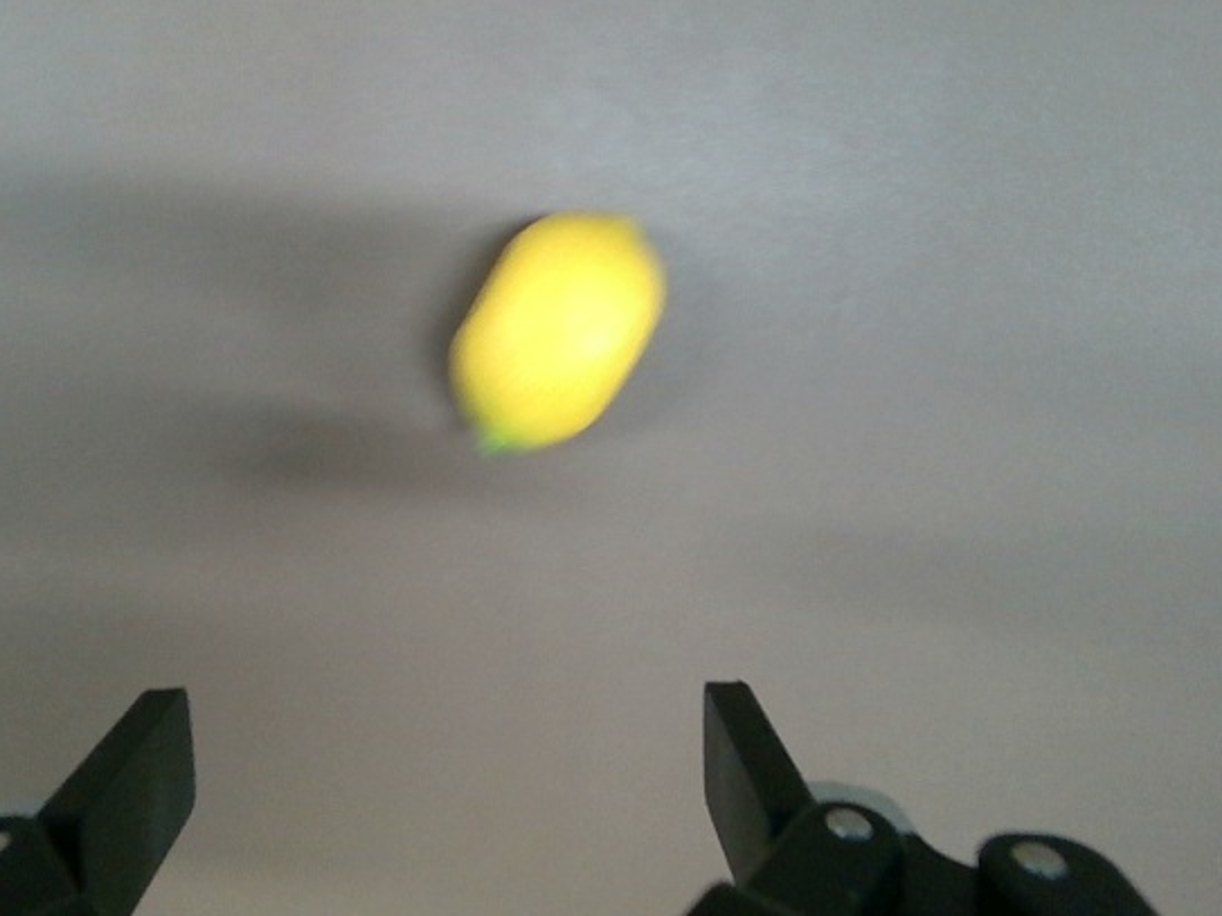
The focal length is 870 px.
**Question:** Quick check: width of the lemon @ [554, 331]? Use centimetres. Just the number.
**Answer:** 5.8

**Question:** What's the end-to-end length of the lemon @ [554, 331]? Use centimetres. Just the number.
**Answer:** 9.2

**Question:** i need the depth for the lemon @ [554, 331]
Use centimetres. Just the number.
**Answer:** 27.3

